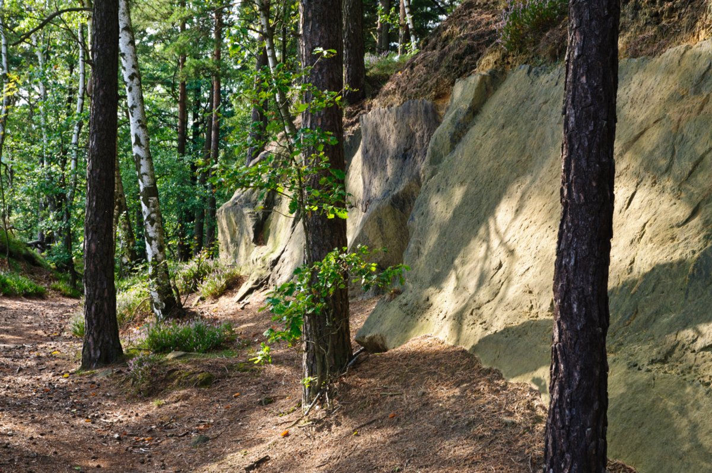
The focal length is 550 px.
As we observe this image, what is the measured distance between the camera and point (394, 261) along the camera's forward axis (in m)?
8.93

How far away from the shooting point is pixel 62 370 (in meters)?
8.16

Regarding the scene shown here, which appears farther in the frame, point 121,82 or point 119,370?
point 121,82

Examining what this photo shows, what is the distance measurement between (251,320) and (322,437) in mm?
5731

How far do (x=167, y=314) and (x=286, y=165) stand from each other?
6.09 meters

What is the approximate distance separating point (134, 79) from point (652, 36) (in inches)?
321

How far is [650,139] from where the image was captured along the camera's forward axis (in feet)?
15.5

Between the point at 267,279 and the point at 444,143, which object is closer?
the point at 444,143

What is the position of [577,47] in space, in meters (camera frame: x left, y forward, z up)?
(-1.28, 3.21, 1.09)

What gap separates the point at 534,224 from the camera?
553 centimetres

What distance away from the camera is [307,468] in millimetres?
4676

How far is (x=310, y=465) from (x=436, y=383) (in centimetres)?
133

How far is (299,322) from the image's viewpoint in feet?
15.6

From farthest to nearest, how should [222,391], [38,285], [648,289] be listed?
[38,285] → [222,391] → [648,289]

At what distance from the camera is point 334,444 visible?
489cm

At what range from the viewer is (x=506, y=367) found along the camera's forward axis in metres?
4.86

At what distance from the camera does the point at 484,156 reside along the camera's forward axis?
6938 mm

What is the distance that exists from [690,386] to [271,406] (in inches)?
170

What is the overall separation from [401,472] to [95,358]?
5842 millimetres

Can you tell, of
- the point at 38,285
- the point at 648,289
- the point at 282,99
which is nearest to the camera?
the point at 648,289

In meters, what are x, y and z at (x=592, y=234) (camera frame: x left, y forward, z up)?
(-1.33, 3.11, 0.01)

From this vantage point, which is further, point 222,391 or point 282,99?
point 282,99

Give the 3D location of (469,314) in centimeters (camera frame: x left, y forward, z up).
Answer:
(-117, 573, -81)
